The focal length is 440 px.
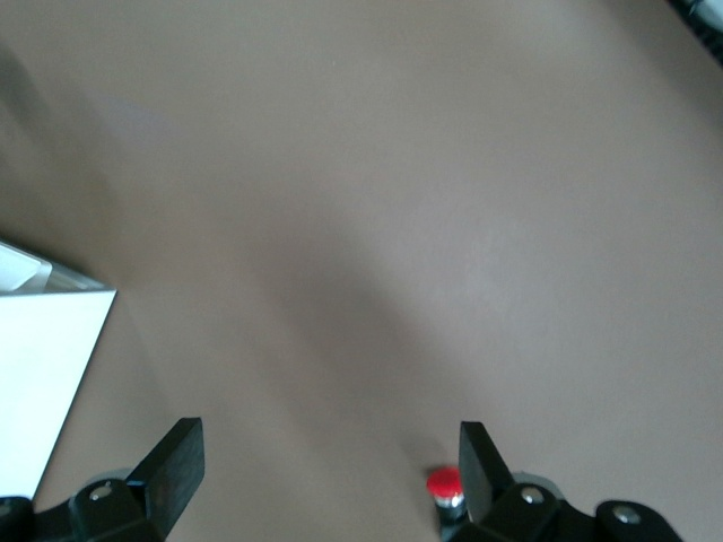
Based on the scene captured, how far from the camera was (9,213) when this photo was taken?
48.3cm

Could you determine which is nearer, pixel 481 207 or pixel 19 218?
pixel 481 207

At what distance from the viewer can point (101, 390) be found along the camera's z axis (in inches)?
18.53

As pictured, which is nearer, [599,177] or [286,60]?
[599,177]

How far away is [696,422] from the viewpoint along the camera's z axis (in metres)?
0.40

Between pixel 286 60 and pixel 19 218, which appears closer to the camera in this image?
pixel 286 60

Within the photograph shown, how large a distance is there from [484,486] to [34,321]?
0.40m

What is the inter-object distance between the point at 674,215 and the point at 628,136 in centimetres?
8.5

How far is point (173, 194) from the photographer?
46.1cm

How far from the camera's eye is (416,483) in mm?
430

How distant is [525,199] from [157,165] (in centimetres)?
38.0

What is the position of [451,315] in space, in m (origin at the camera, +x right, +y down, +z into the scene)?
(0.085, 0.042, 0.426)

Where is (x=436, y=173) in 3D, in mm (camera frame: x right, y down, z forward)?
(71, -97, 428)

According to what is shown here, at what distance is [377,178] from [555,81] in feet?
0.63

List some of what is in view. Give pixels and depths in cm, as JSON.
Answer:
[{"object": "red-capped button", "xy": [445, 486], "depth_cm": 39.4}]

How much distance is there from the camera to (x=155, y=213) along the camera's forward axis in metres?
0.46

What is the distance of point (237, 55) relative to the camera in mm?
452

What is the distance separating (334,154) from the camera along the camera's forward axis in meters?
0.44
